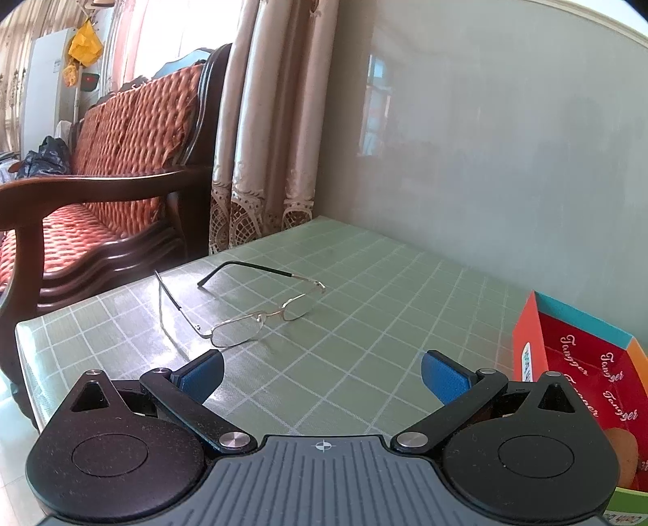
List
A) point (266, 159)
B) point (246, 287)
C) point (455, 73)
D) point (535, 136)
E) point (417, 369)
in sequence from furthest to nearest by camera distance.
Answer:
1. point (266, 159)
2. point (455, 73)
3. point (535, 136)
4. point (246, 287)
5. point (417, 369)

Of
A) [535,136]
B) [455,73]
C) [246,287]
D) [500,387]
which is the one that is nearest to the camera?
[500,387]

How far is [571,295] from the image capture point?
39.2 centimetres

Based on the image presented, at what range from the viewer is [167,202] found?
61.8 cm

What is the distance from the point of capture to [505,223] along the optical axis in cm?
43.6

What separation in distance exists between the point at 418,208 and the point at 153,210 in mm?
592

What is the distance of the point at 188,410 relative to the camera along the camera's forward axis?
70 millimetres

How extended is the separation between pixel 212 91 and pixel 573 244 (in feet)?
2.56

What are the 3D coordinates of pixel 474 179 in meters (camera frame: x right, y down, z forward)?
(0.255, -0.170, 0.445)

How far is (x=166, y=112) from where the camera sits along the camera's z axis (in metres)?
0.62

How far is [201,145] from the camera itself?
59.8 cm

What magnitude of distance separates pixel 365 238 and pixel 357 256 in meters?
0.09

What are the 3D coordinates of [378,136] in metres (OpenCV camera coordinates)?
(0.103, -0.269, 0.518)

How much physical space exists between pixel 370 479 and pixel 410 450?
13 millimetres

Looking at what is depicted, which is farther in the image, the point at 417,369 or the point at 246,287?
the point at 246,287

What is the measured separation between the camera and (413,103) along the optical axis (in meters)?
0.46

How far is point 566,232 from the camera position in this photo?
1.230ft

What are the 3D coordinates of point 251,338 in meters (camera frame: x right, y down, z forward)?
(-0.059, 0.048, 0.237)

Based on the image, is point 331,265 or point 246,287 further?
point 331,265

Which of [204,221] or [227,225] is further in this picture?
[204,221]

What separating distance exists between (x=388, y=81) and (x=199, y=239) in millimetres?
524

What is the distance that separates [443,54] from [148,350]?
59.9cm

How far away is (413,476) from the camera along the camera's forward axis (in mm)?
49
